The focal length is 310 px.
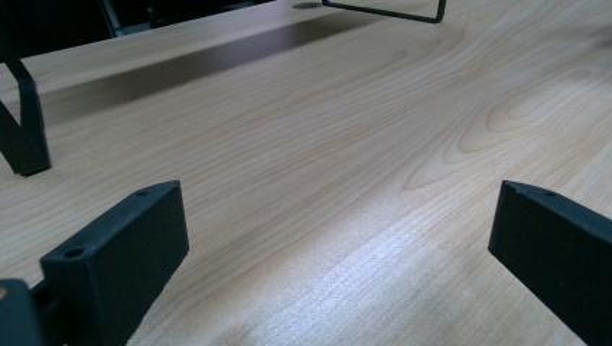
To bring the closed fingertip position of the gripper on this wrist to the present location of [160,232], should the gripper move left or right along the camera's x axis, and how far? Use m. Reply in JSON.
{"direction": "left", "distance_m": 0.047}

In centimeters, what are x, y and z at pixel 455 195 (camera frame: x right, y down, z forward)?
(9.7, 1.5, 20.0)

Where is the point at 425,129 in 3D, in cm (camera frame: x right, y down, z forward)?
(10.2, -3.7, 26.4)

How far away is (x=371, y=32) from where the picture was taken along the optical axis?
501 mm

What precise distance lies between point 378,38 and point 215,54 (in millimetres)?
247

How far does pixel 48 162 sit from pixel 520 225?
320 mm

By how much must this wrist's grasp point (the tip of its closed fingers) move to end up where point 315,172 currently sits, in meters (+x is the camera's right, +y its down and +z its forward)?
(-0.003, -0.007, 0.116)

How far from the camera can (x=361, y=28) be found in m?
0.525

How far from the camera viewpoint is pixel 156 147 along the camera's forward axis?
26.9cm

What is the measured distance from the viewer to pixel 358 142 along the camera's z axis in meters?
0.255

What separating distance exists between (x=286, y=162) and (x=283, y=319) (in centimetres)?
12.3

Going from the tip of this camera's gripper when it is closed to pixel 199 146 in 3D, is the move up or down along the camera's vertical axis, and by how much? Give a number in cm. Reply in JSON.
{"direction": "up", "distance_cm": 2.9}

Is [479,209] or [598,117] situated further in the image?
[598,117]

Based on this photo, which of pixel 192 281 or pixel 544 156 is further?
pixel 544 156

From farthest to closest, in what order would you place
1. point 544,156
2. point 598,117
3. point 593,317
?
point 598,117 > point 544,156 > point 593,317

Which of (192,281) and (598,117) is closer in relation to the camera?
(192,281)

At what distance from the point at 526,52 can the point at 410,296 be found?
0.392 meters

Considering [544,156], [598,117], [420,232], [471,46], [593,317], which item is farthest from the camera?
[471,46]

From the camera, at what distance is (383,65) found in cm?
38.5

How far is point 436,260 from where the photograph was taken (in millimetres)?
163

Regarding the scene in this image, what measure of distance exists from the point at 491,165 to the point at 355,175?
9.7 cm

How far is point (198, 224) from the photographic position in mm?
195

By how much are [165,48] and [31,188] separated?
34.5cm

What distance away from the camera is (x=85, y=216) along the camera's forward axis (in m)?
0.207

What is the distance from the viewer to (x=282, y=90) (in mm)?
345

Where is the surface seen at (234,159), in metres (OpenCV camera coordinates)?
(-0.055, -0.010, 0.247)

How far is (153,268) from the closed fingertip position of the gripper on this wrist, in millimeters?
62
